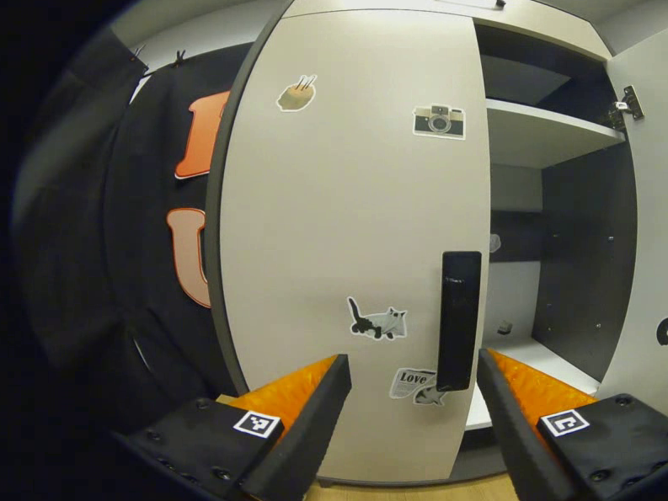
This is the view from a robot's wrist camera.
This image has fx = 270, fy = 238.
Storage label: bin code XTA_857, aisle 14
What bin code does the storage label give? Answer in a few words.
Bin code XTA_857

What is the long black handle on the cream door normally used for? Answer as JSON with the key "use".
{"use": "pulling or pushing the door"}

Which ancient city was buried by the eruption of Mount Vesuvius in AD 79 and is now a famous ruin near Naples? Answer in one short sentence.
The city was Pompeii.

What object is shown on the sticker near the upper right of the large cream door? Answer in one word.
Camera

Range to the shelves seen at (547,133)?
about 24.2 centimeters

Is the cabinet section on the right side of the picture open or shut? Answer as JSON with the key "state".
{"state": "open"}

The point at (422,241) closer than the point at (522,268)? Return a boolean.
true

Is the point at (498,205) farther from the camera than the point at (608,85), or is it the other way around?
the point at (498,205)

